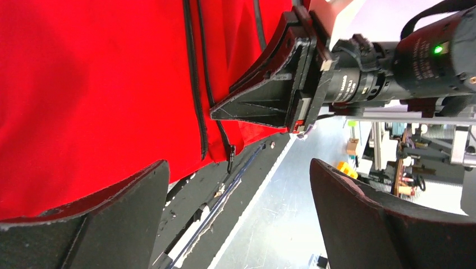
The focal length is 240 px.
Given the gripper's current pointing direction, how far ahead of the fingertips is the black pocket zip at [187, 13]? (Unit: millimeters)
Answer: about 172 mm
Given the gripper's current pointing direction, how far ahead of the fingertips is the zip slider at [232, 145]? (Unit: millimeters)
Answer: about 99 mm
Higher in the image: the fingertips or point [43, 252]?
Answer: the fingertips
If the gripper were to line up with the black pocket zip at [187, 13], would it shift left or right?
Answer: left
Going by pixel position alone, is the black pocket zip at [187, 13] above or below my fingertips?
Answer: above
